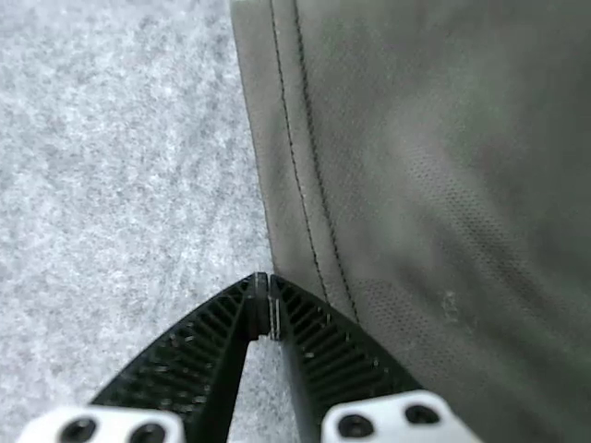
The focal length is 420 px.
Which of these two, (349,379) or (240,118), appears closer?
(349,379)

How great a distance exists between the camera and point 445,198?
123mm

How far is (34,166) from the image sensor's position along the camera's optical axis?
0.469ft

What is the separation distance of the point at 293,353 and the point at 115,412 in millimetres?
38

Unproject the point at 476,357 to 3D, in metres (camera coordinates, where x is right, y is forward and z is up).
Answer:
(0.056, 0.123, -0.041)

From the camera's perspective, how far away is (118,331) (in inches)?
5.44

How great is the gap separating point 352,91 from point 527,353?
9.1 cm

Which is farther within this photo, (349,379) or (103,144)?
(103,144)

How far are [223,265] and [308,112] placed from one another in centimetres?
5.5

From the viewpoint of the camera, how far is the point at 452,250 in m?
0.12

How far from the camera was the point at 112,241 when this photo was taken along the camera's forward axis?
13.9cm

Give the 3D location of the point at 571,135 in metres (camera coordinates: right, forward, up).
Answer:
(0.082, 0.121, 0.023)

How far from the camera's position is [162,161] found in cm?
13.7

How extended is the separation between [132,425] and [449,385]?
91mm

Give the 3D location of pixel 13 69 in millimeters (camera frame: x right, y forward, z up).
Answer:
(-93, 144, 51)

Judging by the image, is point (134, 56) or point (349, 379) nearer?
point (349, 379)

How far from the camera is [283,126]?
0.13 m

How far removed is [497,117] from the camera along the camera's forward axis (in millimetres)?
123

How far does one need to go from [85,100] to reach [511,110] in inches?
5.27

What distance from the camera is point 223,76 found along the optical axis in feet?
0.44

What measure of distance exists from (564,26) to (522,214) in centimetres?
5.6
